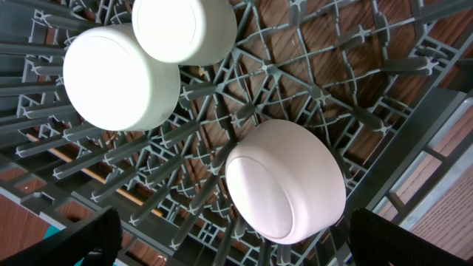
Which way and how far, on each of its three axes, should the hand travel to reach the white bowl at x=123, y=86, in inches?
Left by 4.1 inches, up by 0.7 inches, forward by 5.8 inches
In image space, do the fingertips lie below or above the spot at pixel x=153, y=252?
Above
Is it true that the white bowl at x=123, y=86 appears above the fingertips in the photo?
Yes
